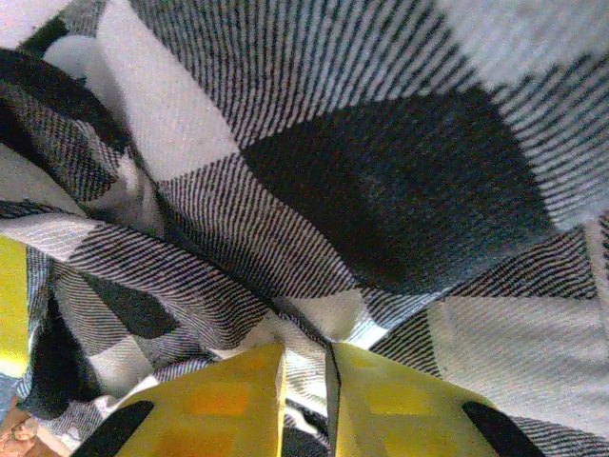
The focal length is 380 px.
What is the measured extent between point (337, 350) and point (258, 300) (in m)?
0.022

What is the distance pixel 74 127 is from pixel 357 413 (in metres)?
0.083

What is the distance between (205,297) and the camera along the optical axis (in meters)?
0.084

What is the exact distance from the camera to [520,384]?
85 mm

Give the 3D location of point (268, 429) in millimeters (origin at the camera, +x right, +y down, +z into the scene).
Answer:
(-6, 33, 61)

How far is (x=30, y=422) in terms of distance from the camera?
47.2 centimetres

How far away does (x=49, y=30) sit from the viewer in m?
0.087

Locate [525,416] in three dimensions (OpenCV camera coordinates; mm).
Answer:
(55, 46, 91)

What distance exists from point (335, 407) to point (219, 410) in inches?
0.96

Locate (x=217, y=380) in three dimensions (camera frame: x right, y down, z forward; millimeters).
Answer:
(-16, 29, 71)

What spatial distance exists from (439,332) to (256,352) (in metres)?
0.043

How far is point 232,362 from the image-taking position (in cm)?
7.8

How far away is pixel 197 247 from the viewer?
9.2cm

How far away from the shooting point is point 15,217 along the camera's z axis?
7.5 cm

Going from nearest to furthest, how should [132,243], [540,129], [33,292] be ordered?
[540,129]
[132,243]
[33,292]

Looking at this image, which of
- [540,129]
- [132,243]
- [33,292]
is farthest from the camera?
[33,292]

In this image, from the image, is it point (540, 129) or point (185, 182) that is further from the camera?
point (185, 182)

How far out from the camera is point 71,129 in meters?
0.083

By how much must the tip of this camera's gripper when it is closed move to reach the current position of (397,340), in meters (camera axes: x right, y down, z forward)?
(0.022, -0.006, 0.000)

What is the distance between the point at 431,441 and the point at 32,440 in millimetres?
615

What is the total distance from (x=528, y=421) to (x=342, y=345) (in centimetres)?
5.1

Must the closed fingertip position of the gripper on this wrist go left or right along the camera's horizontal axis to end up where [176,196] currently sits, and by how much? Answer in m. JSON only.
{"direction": "left", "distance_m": 0.030}

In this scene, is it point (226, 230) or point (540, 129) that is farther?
point (226, 230)

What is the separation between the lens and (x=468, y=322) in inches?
3.39

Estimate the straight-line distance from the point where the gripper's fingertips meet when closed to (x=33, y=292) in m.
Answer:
0.079
